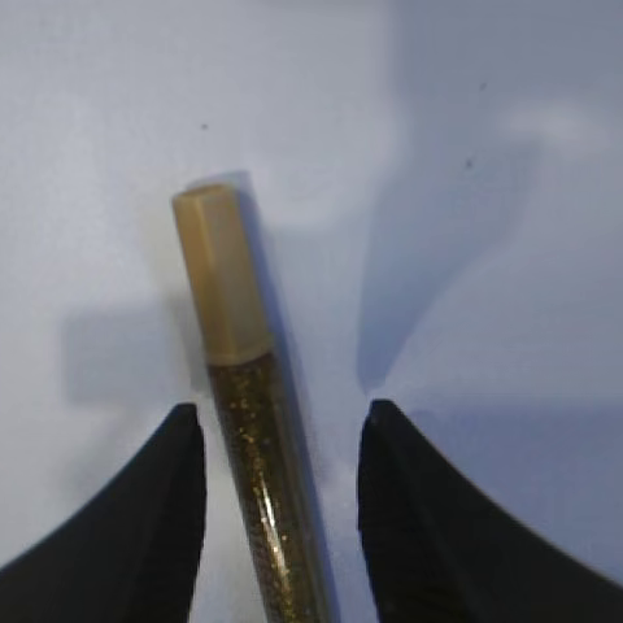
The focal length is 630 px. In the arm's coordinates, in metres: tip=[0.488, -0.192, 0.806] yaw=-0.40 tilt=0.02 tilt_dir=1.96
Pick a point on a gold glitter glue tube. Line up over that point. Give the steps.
Gold glitter glue tube: at (249, 430)
Going straight down, the gripper lands at: (278, 410)
Gap right in the image ≈ -0.006 m
Gap up in the image ≈ -0.004 m
Image right, in the arm's axes = (cos(yaw), sin(yaw)) = (cos(-0.40), sin(-0.40)) = (0.921, -0.389)
Image up, in the arm's axes = (-sin(yaw), cos(yaw)) = (0.389, 0.921)
Move = gap right × image right + gap up × image up = -0.006 × (0.921, -0.389) + (-0.004) × (0.389, 0.921) = (-0.007, -0.001) m
New position = tip + move = (0.488, -0.192) + (-0.007, -0.001) = (0.481, -0.193) m
Length of the move = √((-0.007)² + (-0.001)²) = 0.007 m
Already lined up (within 0.02 m)? 0.007 < 0.02, so yes
